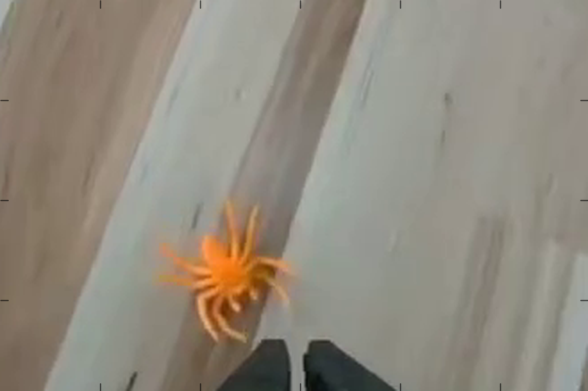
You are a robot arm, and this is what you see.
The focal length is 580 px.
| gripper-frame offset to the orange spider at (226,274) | 2 cm left; 0 cm up; 4 cm forward |
